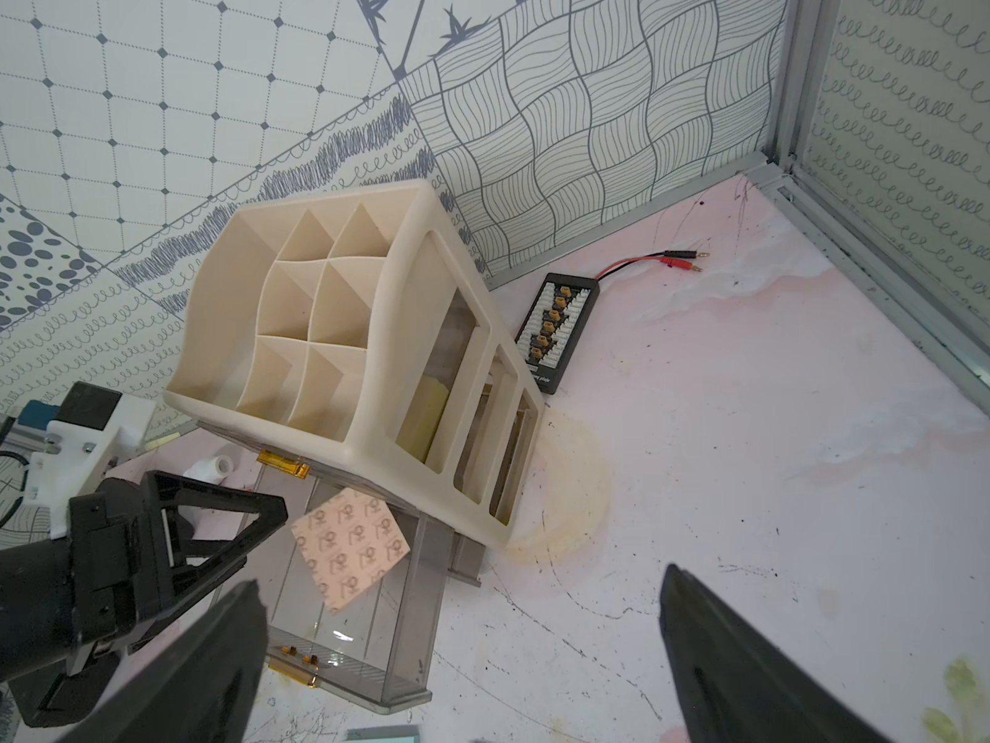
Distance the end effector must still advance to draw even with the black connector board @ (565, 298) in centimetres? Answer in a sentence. The black connector board @ (565, 298) lies ahead of the gripper tips, along the gripper axis, by 42.4 cm.
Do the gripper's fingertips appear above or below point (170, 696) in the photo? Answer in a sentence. In the photo, the gripper's fingertips are above point (170, 696).
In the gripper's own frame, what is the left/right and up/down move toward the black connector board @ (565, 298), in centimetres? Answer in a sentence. Aligning the claw with the black connector board @ (565, 298) in the gripper frame takes 12.6 cm right and 7.1 cm down.
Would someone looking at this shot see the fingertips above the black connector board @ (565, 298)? No.
